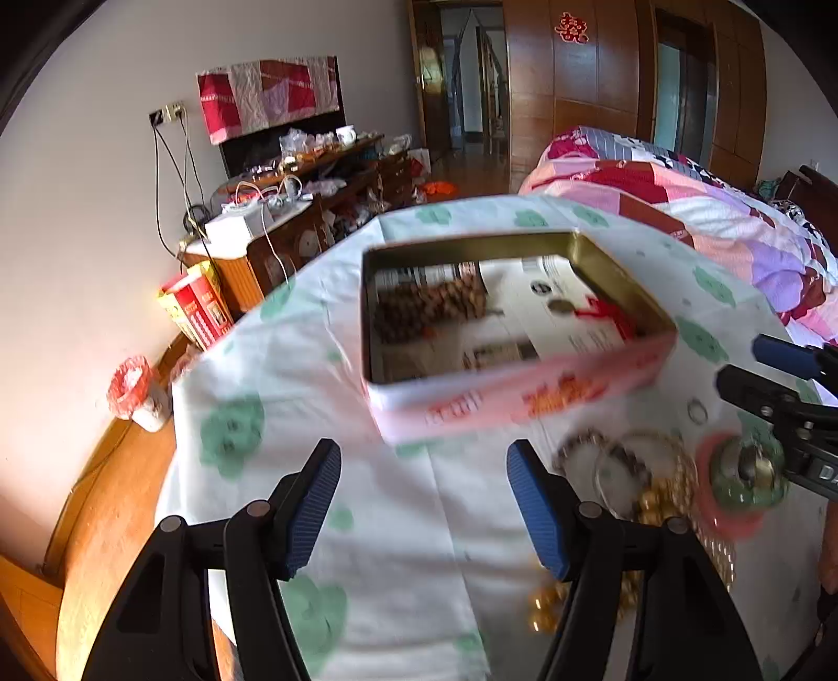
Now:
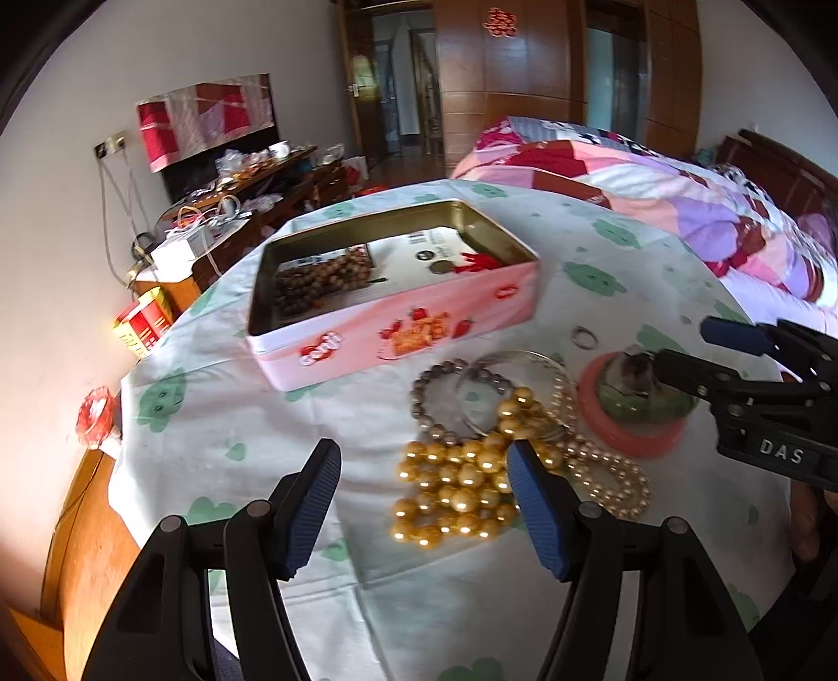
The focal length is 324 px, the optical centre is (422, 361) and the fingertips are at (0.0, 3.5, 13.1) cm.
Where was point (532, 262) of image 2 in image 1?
[673, 332]
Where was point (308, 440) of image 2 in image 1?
[431, 513]
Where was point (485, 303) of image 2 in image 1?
[624, 371]
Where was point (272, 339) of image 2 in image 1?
[400, 392]
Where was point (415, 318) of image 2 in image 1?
[561, 384]
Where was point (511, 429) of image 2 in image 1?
[650, 522]
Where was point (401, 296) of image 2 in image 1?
[551, 360]
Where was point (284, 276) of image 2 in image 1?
[390, 295]
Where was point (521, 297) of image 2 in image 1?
[654, 365]
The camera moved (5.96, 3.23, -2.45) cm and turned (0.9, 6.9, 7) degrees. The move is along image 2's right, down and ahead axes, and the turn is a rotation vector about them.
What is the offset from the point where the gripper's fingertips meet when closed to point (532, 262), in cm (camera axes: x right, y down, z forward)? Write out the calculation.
Match in image 1: (673, 332)
Lens distortion: too large to triangulate
Depth by eye ~ 19.4 cm
Right of the camera ~ 7.2 cm
Down from the camera ~ -6.4 cm
From the fingertips = (right, down, depth) - fingertips = (7.2, -6.4, 19.4) - (0.0, 3.5, 13.1) = (7.2, -9.9, 6.3) cm
Between the fingers? no
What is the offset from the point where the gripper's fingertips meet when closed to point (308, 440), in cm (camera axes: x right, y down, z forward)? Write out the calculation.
Match in image 1: (431, 513)
Lens distortion: too large to triangulate
Depth by eye ~ 16.8 cm
Right of the camera ~ -6.3 cm
Down from the camera ~ 4.4 cm
From the fingertips = (right, down, depth) - fingertips = (-6.3, 4.4, 16.8) - (0.0, 3.5, 13.1) = (-6.3, 0.9, 3.7) cm
Between the fingers? no
